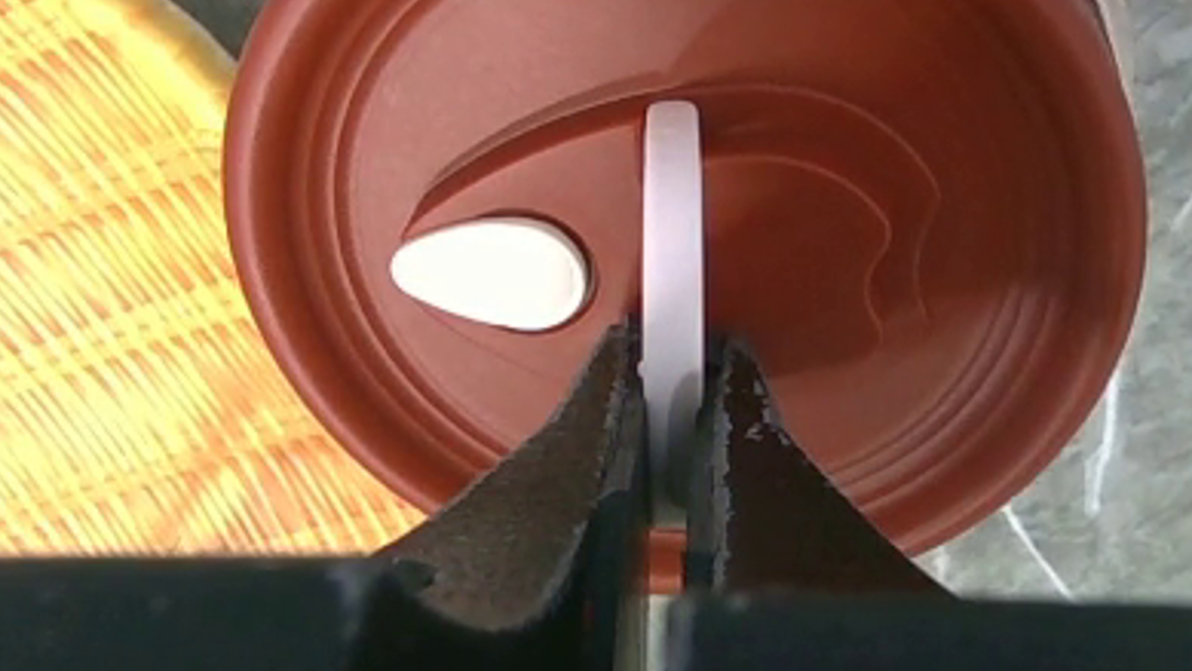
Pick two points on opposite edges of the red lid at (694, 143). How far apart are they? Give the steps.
Actual size: about 10.5 cm
Edge pixels: (233, 103), (1140, 183)
Size in pixels = sqrt((1140 - 233)^2 + (183 - 103)^2) = 911 px
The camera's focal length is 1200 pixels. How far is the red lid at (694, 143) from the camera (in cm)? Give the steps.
Distance from the camera = focal length * actual size / size in pixels = 1200 * 10.5 / 911 = 13.8 cm
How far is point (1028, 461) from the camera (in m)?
0.157
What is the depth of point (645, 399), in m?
0.117
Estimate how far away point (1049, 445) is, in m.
0.156
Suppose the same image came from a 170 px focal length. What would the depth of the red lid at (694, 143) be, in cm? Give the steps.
Distance from the camera = focal length * actual size / size in pixels = 170 * 10.5 / 911 = 2.0 cm
